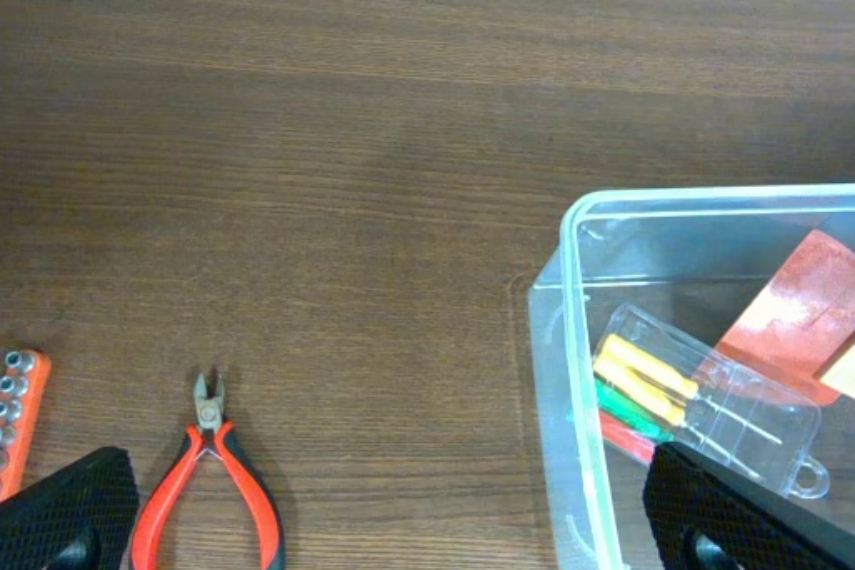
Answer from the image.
Prompt: Measured only along the gripper's pointing direction, how far away from the fingertips is the orange socket rail at pixel column 9, row 440?
Response: 14.0 centimeters.

Prompt: how far is the orange socket rail at pixel column 9, row 440 off the gripper centerline, left or right?
Response: Left 19.8 centimeters.

